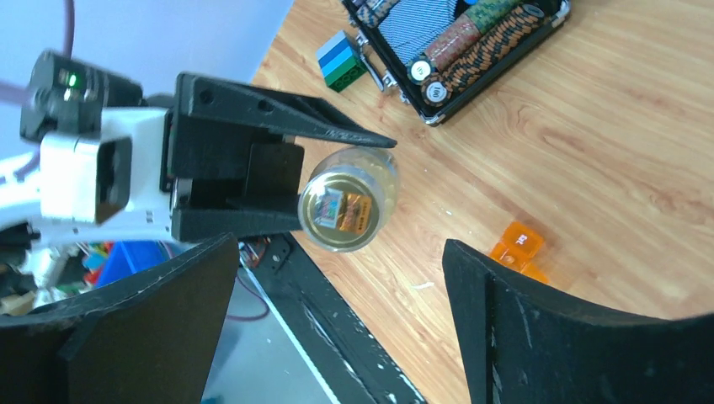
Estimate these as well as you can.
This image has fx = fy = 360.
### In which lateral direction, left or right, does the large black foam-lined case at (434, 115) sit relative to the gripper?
right

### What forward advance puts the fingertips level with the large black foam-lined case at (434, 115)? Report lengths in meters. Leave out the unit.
0.310

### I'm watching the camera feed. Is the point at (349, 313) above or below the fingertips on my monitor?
below

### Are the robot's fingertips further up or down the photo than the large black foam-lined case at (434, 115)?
down

